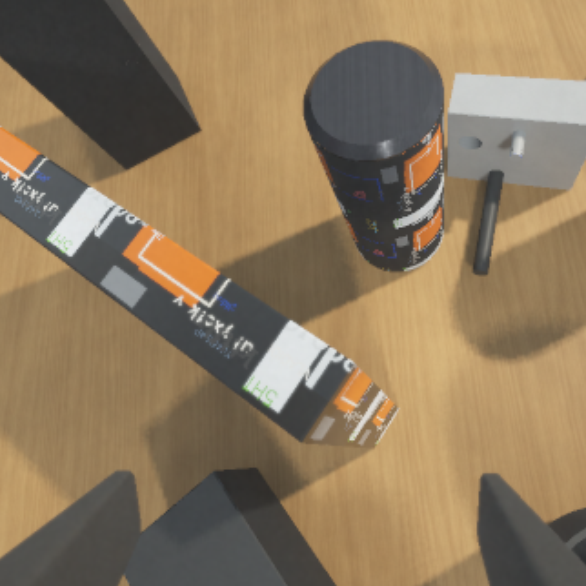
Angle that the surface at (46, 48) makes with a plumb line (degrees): 0
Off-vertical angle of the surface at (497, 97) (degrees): 90
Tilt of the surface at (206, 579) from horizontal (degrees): 0
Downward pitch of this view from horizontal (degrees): 67
